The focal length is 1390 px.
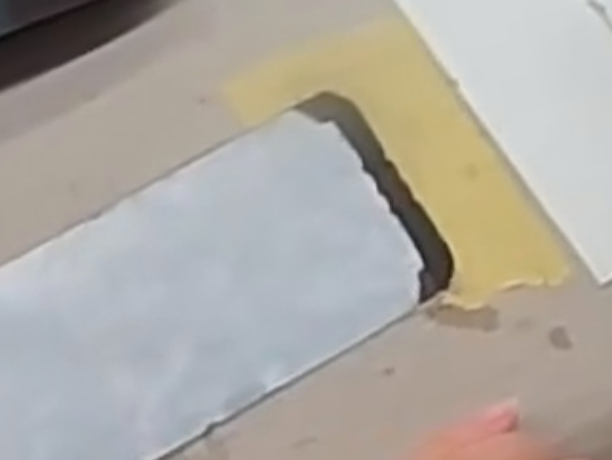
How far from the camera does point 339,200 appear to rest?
0.415m

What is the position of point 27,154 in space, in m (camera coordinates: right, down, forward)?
(-0.083, -0.022, 0.409)

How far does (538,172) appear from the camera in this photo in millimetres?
420

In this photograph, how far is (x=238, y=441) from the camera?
0.393 metres

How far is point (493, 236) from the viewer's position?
0.413 meters

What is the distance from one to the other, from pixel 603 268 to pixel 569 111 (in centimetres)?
5.0

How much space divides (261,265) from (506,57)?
100mm

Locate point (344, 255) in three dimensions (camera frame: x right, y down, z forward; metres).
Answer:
(0.011, 0.007, 0.410)

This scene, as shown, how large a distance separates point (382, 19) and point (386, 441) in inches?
5.11

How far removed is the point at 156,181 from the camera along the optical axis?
41.2 cm

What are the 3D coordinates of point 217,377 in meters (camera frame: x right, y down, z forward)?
(-0.025, 0.041, 0.396)

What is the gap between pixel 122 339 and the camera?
1.298ft

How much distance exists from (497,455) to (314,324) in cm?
6.5

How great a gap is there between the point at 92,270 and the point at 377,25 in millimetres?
117

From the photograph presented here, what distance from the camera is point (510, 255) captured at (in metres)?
0.411

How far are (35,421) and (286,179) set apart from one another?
0.332ft

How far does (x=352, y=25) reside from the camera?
0.431 metres

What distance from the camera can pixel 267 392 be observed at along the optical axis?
15.56 inches
